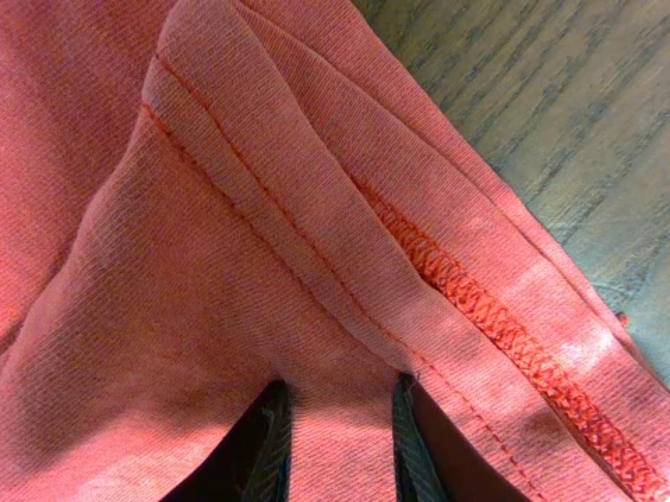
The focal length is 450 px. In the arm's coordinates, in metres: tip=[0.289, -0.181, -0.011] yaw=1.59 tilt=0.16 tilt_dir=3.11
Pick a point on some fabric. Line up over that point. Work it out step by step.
Fabric: pixel (210, 218)
Going straight down, the gripper lands at: (336, 415)
Offset right in the picture ≈ -0.024 m
Offset up in the picture ≈ 0.041 m
Picture right, in the arm's axes = (cos(yaw), sin(yaw)) = (cos(1.59), sin(1.59)) = (-0.019, 1.000)
Picture up, in the arm's axes = (-sin(yaw), cos(yaw)) = (-1.000, -0.019)
Move = offset right * picture right + offset up * picture up = -0.024 * (-0.019, 1.000) + 0.041 * (-1.000, -0.019) = (-0.041, -0.025) m
Target = tip + move = (0.289, -0.181) + (-0.041, -0.025) = (0.248, -0.206) m
Length of the move = sqrt((-0.041)^2 + (-0.025)^2) = 0.048 m
Already lined up (within 0.02 m)? 0.048 >= 0.02, so no
